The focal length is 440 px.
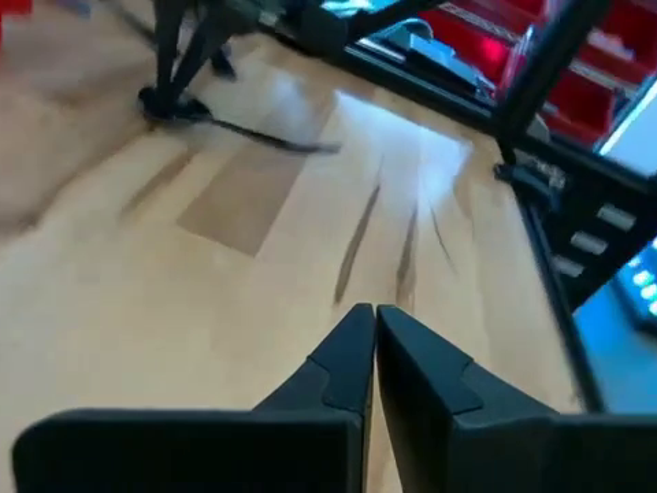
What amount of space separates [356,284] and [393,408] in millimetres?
164

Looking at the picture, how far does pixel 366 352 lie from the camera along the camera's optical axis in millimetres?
78

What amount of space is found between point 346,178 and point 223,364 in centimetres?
19.1

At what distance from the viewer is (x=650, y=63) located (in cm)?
197.3

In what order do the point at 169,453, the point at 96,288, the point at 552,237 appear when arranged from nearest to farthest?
the point at 169,453 < the point at 96,288 < the point at 552,237

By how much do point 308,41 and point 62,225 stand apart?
0.194 m

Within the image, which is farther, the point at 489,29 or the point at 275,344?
the point at 489,29

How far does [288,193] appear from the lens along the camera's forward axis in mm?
285

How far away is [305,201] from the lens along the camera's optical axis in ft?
0.937

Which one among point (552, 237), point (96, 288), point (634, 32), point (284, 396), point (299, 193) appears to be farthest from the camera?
point (634, 32)

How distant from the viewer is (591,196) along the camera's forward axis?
1.736 ft

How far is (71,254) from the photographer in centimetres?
18.7

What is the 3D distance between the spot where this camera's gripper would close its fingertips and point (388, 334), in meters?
0.022

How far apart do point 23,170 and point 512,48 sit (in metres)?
2.347

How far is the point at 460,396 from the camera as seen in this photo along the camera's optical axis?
0.063 meters

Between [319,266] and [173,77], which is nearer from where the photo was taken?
[319,266]

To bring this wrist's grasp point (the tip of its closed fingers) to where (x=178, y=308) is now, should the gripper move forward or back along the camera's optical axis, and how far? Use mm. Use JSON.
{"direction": "forward", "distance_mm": 78}

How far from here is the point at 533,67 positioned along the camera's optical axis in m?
0.476

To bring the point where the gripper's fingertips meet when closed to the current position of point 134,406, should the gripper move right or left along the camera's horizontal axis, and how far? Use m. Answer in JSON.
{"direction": "left", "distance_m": 0.075}

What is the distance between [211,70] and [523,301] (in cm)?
31.1

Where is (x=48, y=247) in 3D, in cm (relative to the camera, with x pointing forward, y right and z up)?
(18.6, -11.9, 0.0)

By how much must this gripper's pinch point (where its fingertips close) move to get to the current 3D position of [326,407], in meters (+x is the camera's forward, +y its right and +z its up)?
(-0.050, -0.009, -0.002)

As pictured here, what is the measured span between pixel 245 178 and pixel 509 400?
24.1cm

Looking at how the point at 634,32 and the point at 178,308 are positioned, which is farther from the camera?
the point at 634,32

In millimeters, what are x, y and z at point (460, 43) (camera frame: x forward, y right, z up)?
(2198, 653, 1005)

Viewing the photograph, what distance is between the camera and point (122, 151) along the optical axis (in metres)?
0.254

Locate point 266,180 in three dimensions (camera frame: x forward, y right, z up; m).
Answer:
(0.288, -0.041, 0.043)
